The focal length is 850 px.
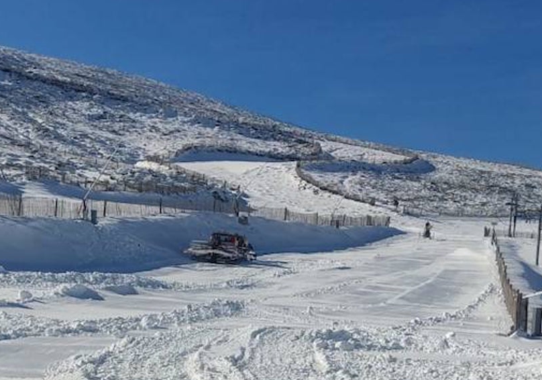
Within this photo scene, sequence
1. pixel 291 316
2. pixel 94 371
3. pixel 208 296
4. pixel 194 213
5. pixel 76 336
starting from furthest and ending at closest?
1. pixel 194 213
2. pixel 208 296
3. pixel 291 316
4. pixel 76 336
5. pixel 94 371

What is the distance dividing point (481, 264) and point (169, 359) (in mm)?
34324

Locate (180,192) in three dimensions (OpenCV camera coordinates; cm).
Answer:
(-700, 19, 6569)

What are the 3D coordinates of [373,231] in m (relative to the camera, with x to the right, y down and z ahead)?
(8.17, 3.33, 67.15)

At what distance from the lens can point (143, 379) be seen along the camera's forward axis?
12.8 m

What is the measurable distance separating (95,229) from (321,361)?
1052 inches

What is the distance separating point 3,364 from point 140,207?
37.4 m

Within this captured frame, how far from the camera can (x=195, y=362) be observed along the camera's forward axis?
14.2 metres

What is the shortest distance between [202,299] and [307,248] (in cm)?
2934

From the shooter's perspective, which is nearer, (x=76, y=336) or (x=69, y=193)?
(x=76, y=336)

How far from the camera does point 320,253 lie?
52.2 m

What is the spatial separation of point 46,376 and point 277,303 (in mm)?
13123

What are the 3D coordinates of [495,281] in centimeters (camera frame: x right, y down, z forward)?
(967, 395, 3631)

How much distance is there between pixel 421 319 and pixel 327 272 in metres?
14.4

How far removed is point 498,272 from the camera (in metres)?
39.3

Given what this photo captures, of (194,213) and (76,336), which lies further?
(194,213)

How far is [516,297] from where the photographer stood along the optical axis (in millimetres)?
21617

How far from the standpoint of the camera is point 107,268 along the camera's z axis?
1397 inches

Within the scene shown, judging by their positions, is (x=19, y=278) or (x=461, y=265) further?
(x=461, y=265)

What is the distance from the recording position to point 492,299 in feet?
96.1

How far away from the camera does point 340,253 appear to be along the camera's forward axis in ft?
173

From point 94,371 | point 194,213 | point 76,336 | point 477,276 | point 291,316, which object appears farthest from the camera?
point 194,213

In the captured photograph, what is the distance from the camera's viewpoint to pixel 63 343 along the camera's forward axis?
53.1 feet
